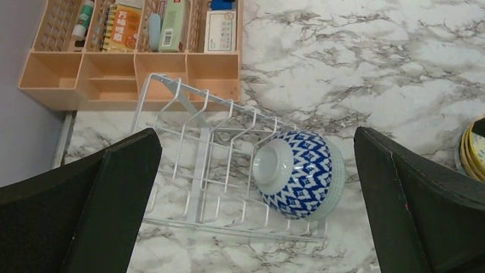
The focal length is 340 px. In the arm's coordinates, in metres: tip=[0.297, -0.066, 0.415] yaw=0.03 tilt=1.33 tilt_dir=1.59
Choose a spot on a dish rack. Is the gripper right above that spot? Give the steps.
Dish rack: pixel (204, 190)
Spot straight below the gripper: (257, 222)
Error right in the picture ≈ -0.082 m
Error up in the picture ≈ 0.046 m
Picture right, in the arm's axes = (cos(yaw), sin(yaw)) = (cos(0.03), sin(0.03)) = (1.000, 0.030)
Picture up, in the arm's axes = (-sin(yaw), cos(yaw)) = (-0.030, 1.000)
Move = error right × picture right + error up × picture up = -0.082 × (1.000, 0.030) + 0.046 × (-0.030, 1.000) = (-0.083, 0.044) m
Target = tip + move = (0.297, -0.066) + (-0.083, 0.044) = (0.214, -0.022) m
Length of the move = √((-0.083)² + 0.044²) = 0.094 m
Lined up (within 0.02 m)? 0.094 ≥ 0.02, so no
